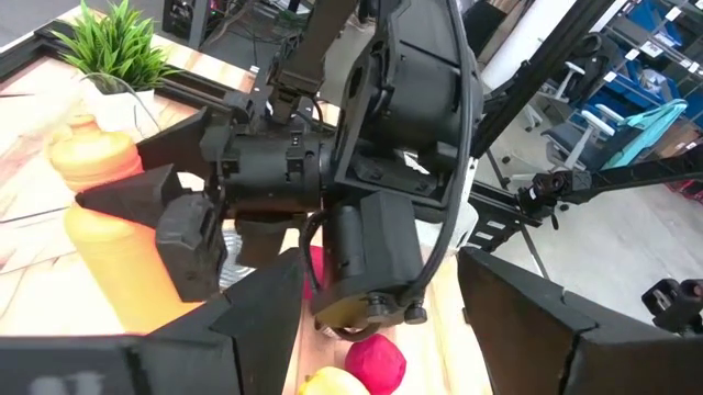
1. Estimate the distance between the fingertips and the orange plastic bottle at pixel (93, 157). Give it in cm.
roughly 16 cm
